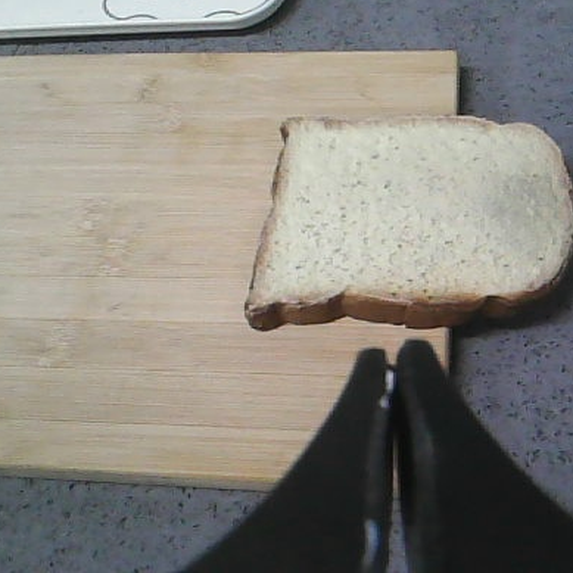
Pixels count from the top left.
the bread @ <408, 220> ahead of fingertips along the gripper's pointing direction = 20 centimeters
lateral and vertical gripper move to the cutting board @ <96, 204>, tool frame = 15 centimeters to the left / 6 centimeters down
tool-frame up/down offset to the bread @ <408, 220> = 5 centimeters down
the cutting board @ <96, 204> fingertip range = 29 centimeters
